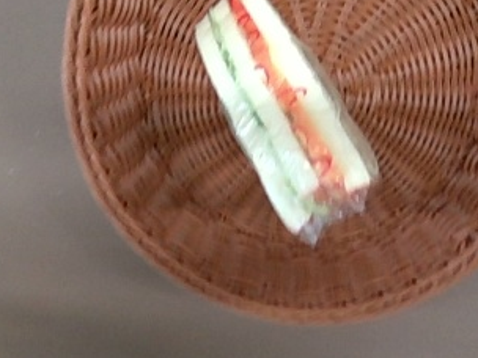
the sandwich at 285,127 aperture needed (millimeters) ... 56
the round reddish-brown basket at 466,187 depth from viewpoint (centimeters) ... 40
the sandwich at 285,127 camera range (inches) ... 12
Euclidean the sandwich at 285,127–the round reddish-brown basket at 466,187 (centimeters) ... 15
